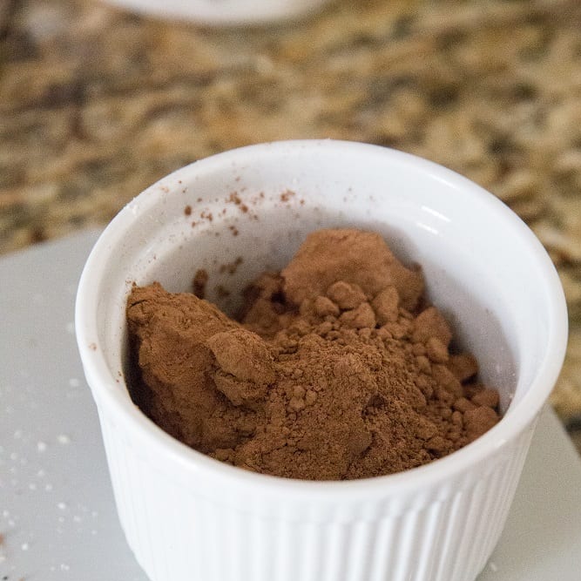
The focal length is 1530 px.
(1) How far into the scene is the clump of cocoa powder seen at (310, 368), counting from the camera (cm)? Just the number.
Solution: 30
(2) What's the camera's distance to the point at (399, 492) (cm)? Just the number.
Solution: 27
(3) Give the depth of the ramekin rim seen at (288, 486) relative to the camera. Give it in cm. Just the number.
Solution: 27
(4) what depth is the point at (343, 422) at
Give it in cm. Just the number.
Solution: 29
(5) Checking: how far is the point at (294, 238) from my camera right now (cm)? Just the number.
Solution: 33
